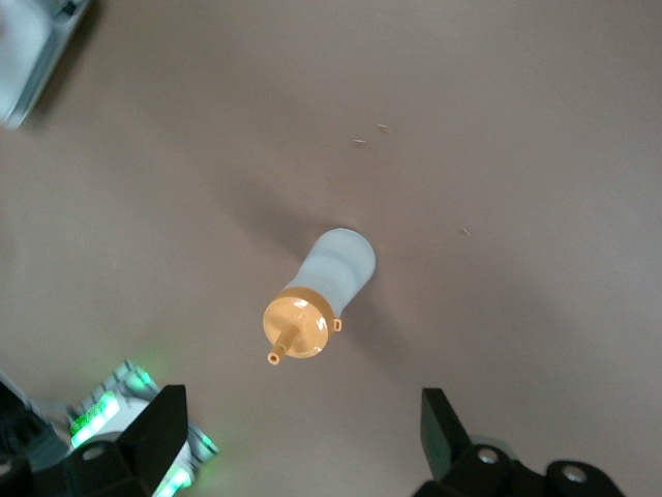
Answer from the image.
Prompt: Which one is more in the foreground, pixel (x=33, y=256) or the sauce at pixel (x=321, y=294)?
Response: The sauce at pixel (x=321, y=294) sits closer.

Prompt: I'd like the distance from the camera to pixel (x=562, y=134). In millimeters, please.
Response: About 350 millimeters.

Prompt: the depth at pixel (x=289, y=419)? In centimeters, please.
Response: About 55.0 centimeters.

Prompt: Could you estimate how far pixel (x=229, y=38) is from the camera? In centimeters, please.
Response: The camera is 39.9 centimeters from pixel (x=229, y=38).

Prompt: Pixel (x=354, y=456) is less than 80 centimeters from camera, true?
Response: Yes.

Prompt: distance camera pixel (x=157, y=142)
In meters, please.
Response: 0.459 meters from the camera.

